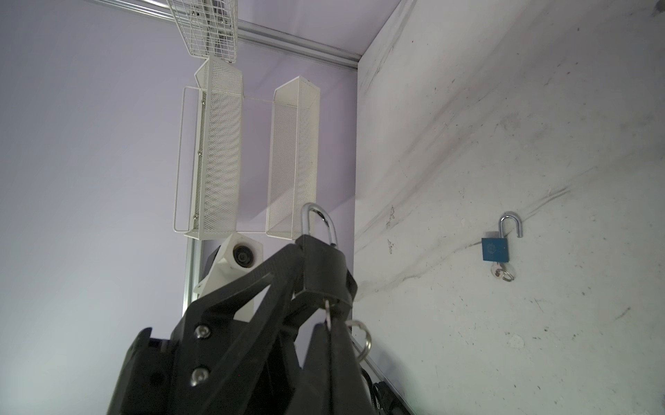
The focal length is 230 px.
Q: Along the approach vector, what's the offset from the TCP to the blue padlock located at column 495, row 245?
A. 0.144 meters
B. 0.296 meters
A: A.
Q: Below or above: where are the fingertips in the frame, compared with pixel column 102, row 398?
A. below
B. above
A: B.
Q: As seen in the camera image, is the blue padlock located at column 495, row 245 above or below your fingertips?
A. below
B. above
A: B.
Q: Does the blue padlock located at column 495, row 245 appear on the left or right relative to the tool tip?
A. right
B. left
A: A.
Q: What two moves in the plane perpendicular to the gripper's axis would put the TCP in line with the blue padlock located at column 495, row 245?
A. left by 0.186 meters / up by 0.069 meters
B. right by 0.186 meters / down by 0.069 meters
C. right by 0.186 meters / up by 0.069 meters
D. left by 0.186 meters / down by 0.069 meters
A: B.
